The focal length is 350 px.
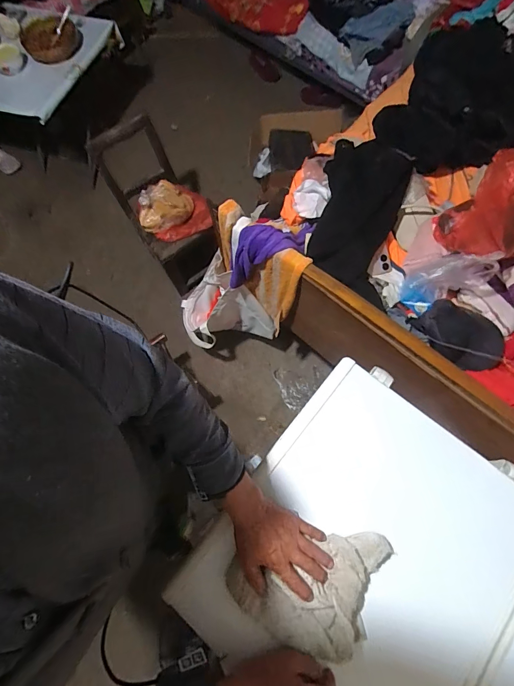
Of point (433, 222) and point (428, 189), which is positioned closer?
point (433, 222)

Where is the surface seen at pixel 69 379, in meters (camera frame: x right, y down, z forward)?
(-0.128, 0.025, 0.239)

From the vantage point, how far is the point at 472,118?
46.77 inches

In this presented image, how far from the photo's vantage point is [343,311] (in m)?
0.859

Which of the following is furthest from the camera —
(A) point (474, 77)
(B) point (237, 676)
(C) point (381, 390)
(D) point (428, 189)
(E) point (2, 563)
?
(A) point (474, 77)

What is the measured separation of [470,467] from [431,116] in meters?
1.212

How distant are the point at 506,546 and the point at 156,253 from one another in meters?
1.348

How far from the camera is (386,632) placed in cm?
57.5

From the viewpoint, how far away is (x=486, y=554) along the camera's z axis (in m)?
0.586

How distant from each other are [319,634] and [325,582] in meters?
0.072

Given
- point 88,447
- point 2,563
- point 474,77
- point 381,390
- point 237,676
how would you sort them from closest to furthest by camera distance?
point 2,563 < point 88,447 < point 237,676 < point 381,390 < point 474,77

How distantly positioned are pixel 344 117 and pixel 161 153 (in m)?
1.147

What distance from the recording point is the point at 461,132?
1.211 m

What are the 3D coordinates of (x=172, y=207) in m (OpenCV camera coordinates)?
(-0.325, -0.521, 1.348)

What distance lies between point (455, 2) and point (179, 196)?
4.571 feet

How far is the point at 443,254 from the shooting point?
3.211ft

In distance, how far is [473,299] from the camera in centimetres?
94.9

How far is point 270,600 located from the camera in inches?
20.52

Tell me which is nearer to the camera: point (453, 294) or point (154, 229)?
point (453, 294)

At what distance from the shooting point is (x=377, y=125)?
1.261 metres

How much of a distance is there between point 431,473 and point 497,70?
1.420 metres

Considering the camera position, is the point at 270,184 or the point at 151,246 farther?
the point at 270,184

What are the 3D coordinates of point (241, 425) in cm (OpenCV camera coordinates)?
(-6.6, 36.3, 153.5)
